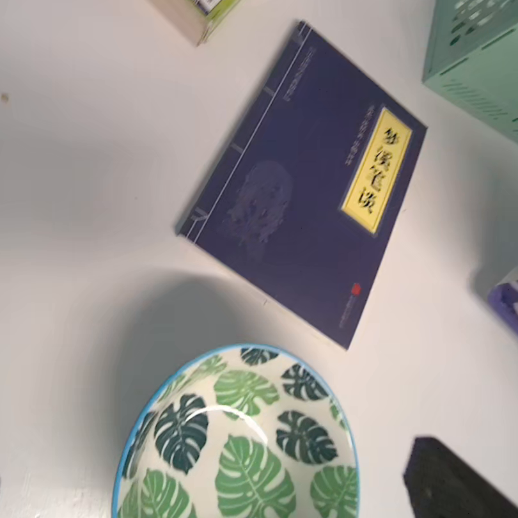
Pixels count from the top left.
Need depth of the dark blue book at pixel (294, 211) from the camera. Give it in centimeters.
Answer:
About 28.9 cm from the camera.
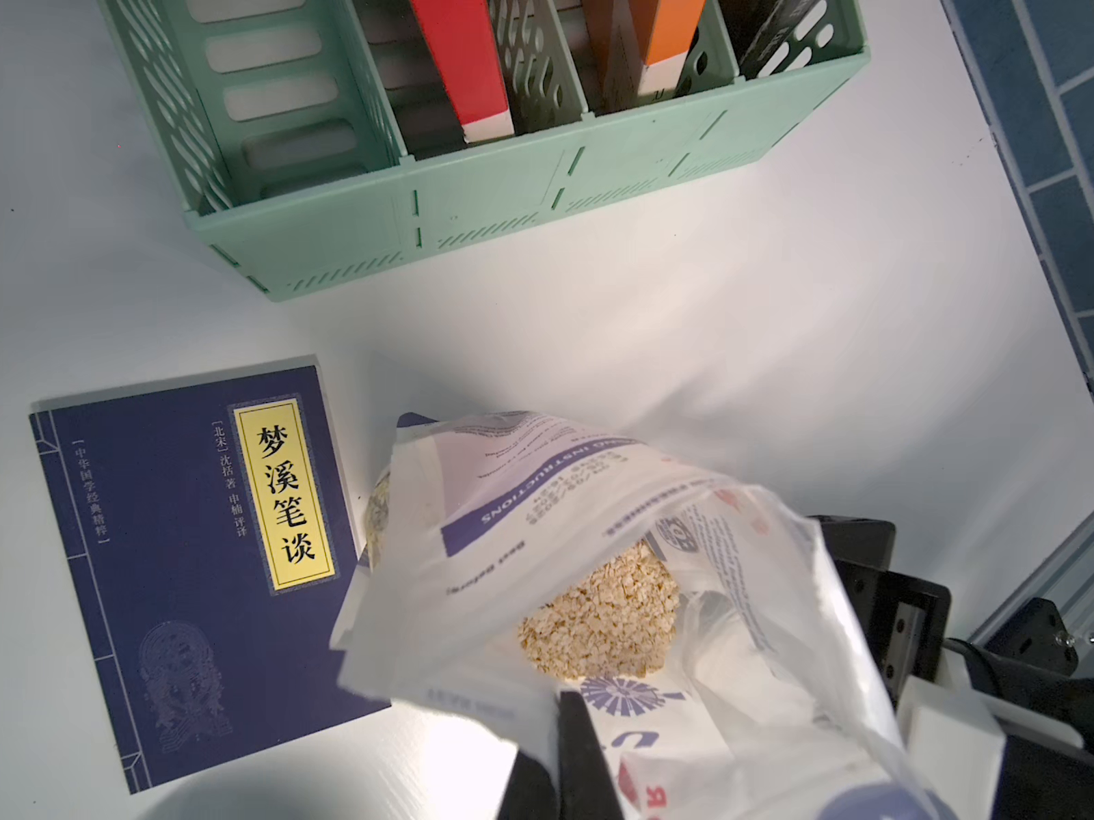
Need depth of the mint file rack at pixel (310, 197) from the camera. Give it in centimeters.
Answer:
About 16.9 cm from the camera.
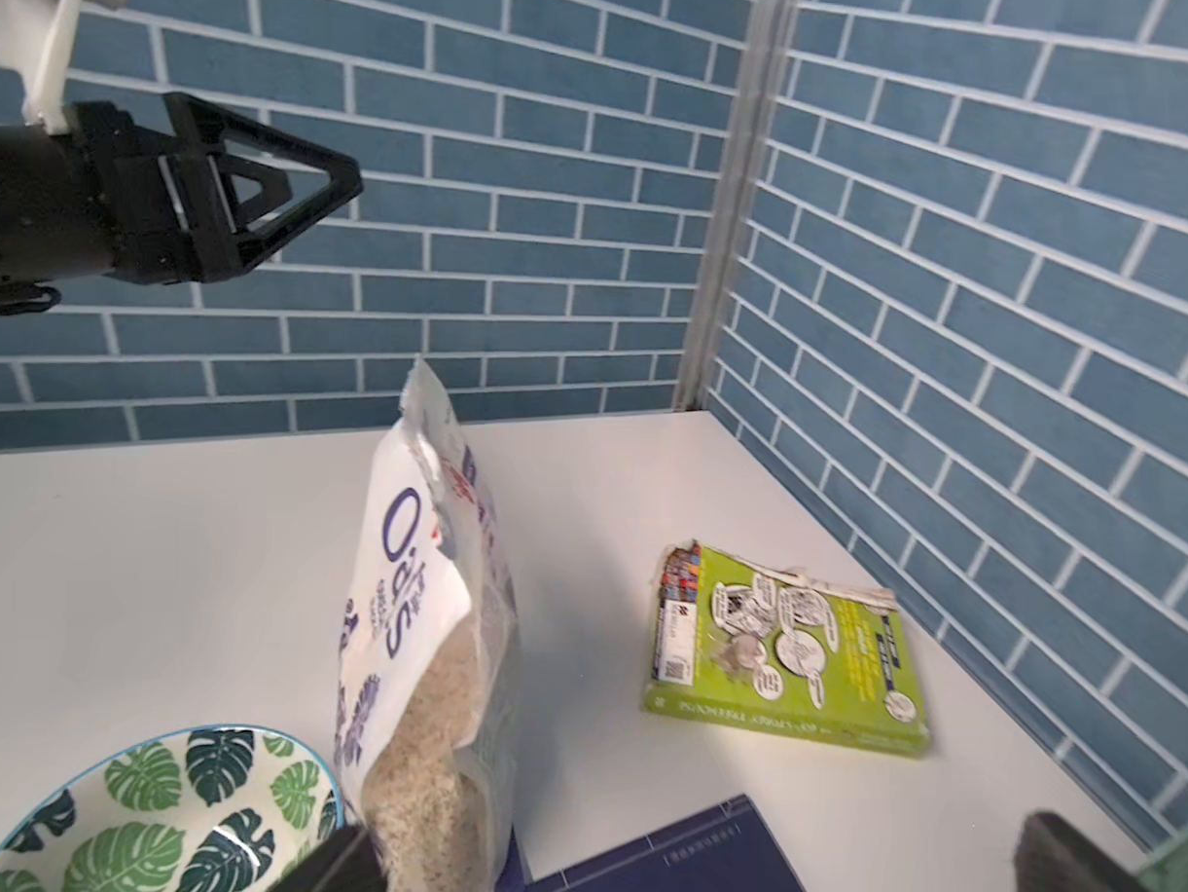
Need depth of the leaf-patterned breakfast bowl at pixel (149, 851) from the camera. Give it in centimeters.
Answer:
About 30.2 cm from the camera.
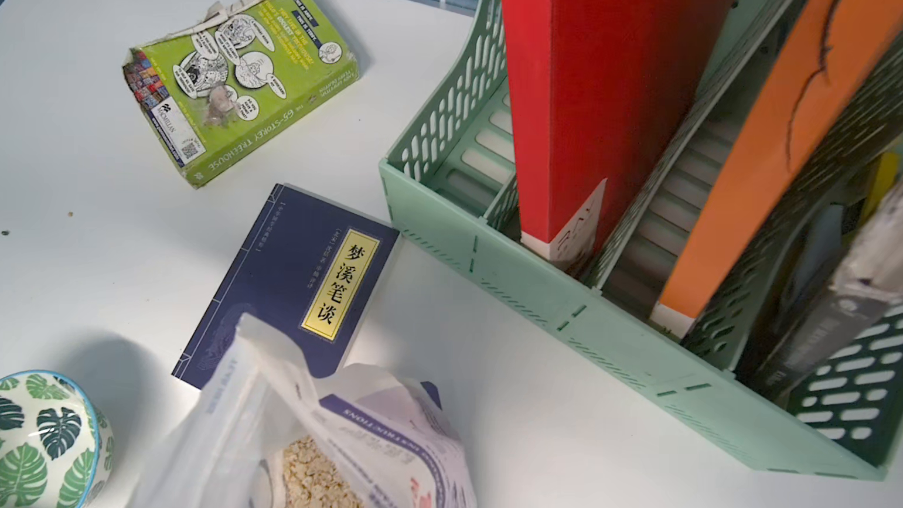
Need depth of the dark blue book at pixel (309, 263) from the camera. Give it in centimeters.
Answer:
About 35.4 cm from the camera.
